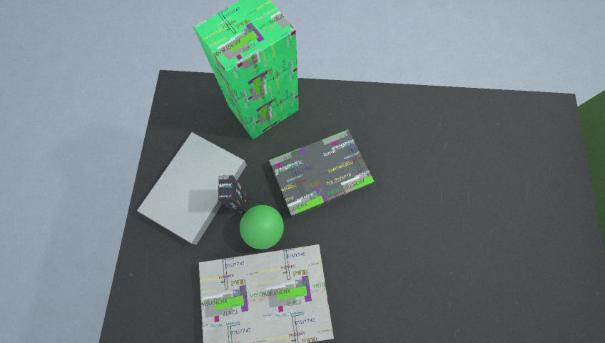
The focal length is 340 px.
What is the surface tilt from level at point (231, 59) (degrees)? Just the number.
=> 0
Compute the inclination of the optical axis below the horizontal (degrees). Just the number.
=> 73
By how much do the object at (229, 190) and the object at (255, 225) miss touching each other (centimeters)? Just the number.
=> 0.9
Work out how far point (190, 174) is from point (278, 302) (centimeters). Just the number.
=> 24.4
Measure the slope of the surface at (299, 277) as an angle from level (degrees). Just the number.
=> 0
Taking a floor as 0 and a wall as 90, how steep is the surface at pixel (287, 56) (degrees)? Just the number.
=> 90
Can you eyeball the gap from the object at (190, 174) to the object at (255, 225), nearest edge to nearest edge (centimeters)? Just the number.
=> 5.0
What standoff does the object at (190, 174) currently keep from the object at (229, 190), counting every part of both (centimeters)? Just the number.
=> 0.8
